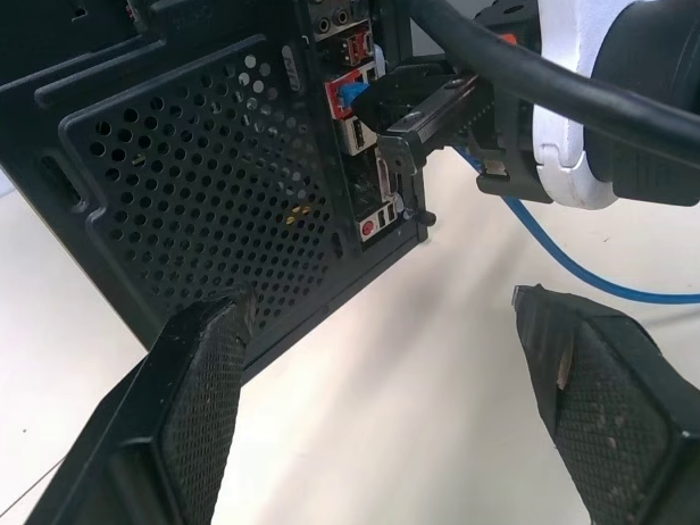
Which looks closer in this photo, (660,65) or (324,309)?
(660,65)

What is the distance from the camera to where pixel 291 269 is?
9.55 inches

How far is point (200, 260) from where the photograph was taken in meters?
0.201

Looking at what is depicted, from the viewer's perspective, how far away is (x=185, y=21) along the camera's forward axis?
0.155m

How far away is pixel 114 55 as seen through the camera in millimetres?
145

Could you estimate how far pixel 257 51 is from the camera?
177mm

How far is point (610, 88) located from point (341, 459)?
0.197 meters

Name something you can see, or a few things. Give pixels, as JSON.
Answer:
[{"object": "perforated mesh grille", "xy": [201, 203]}]

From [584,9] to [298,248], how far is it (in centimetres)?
16.8

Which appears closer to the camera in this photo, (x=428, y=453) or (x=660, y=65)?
(x=660, y=65)

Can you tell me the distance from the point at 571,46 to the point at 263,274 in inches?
6.66

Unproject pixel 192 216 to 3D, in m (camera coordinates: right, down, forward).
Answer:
(-0.067, -0.020, 0.191)

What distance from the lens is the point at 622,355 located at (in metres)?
0.065

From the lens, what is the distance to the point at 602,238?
284 mm

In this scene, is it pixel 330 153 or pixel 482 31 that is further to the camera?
pixel 330 153

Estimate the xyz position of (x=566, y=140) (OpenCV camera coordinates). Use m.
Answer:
(0.054, -0.030, 0.110)

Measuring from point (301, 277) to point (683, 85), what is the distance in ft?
0.628

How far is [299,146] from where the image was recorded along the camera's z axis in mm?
210
